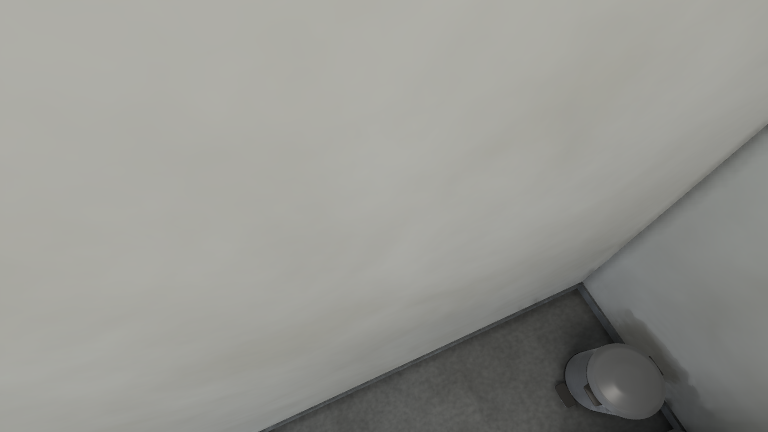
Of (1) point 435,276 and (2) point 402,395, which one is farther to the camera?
(2) point 402,395

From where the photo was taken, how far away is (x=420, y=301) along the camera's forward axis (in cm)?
79.2

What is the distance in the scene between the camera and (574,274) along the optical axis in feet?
4.640

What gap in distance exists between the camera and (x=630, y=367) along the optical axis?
1.288 meters

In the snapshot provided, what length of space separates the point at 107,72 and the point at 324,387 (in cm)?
136.9

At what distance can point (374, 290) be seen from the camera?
0.600 meters

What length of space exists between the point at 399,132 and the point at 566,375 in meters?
1.726

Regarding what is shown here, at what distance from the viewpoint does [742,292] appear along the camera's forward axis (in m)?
0.901

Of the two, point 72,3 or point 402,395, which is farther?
point 402,395

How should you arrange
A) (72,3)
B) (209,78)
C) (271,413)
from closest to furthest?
(72,3), (209,78), (271,413)

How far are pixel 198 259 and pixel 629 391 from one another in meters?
1.499

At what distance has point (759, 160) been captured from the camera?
72.5 centimetres

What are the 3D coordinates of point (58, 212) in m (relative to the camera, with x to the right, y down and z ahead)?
(-0.202, -0.002, 0.224)

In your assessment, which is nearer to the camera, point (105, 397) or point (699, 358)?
point (105, 397)

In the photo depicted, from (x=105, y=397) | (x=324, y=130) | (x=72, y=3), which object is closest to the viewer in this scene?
(x=72, y=3)

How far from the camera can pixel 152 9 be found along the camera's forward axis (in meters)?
0.155

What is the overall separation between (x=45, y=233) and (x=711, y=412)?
5.875ft

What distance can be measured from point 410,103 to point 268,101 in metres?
0.102

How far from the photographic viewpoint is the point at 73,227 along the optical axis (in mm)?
238

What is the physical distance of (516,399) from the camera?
1646 mm

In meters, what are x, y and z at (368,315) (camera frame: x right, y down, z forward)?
(-0.031, 0.198, 0.720)

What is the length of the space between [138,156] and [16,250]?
114 millimetres

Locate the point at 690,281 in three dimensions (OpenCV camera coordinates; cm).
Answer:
(89.4, 19.1, 105.3)
